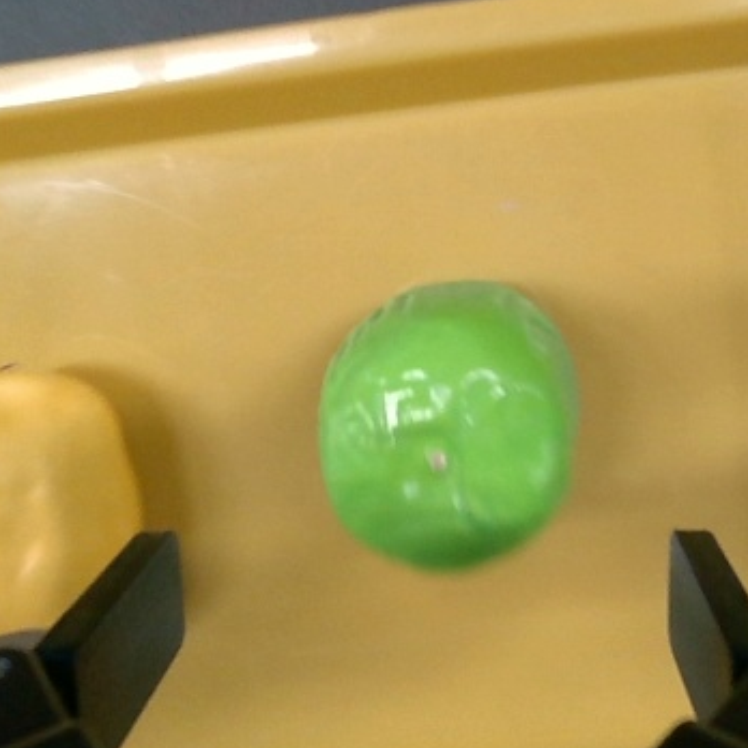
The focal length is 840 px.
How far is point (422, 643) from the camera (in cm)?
26.5
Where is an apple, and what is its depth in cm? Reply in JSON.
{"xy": [446, 420], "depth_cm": 18.0}
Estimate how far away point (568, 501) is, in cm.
25.9
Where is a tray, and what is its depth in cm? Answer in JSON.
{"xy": [415, 72], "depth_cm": 23.4}
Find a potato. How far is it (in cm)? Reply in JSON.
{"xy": [7, 504], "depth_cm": 20.7}
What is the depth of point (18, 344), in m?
0.262
